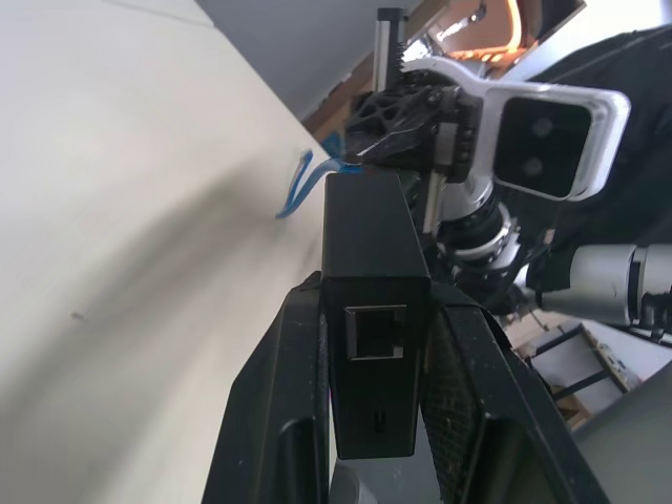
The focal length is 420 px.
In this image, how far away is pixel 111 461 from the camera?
17.6 centimetres

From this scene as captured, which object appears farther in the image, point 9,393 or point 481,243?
point 481,243

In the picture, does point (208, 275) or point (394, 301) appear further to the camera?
point (208, 275)

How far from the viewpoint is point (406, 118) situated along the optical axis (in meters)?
0.172

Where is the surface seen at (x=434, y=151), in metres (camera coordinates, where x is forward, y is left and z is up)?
(0.184, -0.044, 0.045)

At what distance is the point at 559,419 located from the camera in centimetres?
5.8

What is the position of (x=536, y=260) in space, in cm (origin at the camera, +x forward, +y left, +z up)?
(40.0, -19.4, -0.7)

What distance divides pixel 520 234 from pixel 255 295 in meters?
0.230

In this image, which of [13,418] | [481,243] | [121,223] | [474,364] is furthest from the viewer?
[481,243]

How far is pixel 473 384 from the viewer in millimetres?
61

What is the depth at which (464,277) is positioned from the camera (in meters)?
0.364

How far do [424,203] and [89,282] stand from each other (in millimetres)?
176

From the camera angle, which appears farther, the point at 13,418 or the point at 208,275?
the point at 208,275

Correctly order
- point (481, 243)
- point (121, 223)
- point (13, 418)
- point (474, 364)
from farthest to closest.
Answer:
point (481, 243)
point (121, 223)
point (13, 418)
point (474, 364)

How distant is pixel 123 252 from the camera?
244mm

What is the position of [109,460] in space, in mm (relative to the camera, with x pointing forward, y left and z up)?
(176, 97, -89)

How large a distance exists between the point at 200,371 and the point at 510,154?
19.9 cm

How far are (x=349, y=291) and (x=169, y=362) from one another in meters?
0.181

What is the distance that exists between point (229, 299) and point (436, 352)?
234mm

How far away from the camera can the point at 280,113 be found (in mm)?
630

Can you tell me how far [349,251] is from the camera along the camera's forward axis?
8.6cm

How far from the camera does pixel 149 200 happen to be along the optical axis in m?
0.288

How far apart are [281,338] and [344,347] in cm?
1.8
